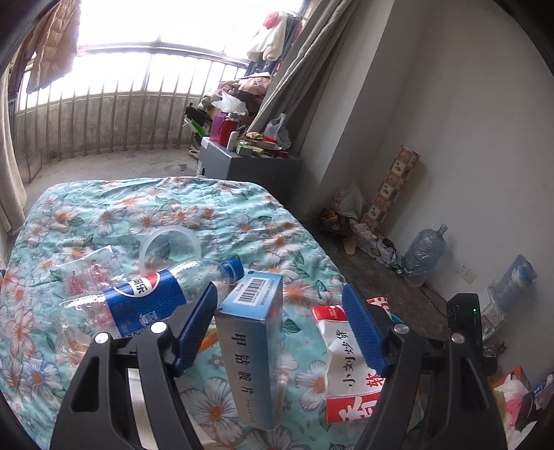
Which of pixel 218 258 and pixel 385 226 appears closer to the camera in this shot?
pixel 218 258

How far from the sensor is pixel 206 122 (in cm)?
142.9

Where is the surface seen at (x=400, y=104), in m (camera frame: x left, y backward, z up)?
(-1.028, -1.324, 1.076)

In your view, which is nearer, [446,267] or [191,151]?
[446,267]

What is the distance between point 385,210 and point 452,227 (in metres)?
0.596

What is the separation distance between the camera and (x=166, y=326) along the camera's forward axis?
0.067 metres

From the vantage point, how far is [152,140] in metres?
1.744

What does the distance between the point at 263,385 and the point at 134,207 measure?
0.347 meters

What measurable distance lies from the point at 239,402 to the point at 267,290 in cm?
9.0

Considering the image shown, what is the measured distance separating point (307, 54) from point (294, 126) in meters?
0.562

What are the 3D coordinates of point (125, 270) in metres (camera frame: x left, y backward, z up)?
(0.205, -0.231, -0.051)

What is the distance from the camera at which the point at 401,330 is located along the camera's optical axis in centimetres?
6.8

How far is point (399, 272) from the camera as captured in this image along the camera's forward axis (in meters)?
1.347

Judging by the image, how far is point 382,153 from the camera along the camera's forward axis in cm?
156.2

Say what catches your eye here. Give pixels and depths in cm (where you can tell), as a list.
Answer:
- red-and-white snack bag (349, 377): 20.1 cm
- plastic wrapper (89, 273)
- floral quilt (114, 207): 29.4 cm
- clear lid ring (170, 245)
- cluttered cabinet (249, 162): 104.6 cm
- blue medicine box (253, 350): 9.7 cm

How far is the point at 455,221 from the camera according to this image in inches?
47.75

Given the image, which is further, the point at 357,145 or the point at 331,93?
the point at 357,145

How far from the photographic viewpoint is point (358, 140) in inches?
52.69
